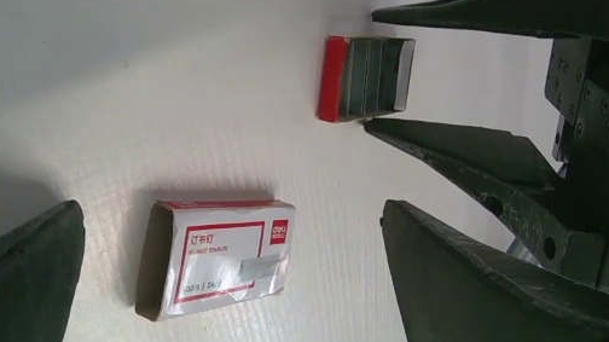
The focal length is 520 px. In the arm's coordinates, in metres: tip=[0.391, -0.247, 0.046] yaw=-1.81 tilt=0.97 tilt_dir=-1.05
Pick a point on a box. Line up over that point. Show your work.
Box: pixel (215, 249)
Spot straight below the gripper: (154, 184)
Gap right in the picture ~ 0.016 m
Gap up in the picture ~ -0.026 m
Picture right, in the arm's axes = (cos(yaw), sin(yaw)) = (cos(-1.81), sin(-1.81)) = (-0.237, -0.972)
Picture up, in the arm's axes = (-sin(yaw), cos(yaw)) = (0.972, -0.237)
Move = gap right * picture right + gap up * picture up = 0.016 * (-0.237, -0.972) + (-0.026) * (0.972, -0.237) = (-0.029, -0.009) m
New position = tip + move = (0.391, -0.247) + (-0.029, -0.009) = (0.362, -0.256) m
Distance to move = sqrt((-0.029)**2 + (-0.009)**2) = 0.030 m
Already lined up (within 0.02 m)? 0.030 >= 0.02, so no
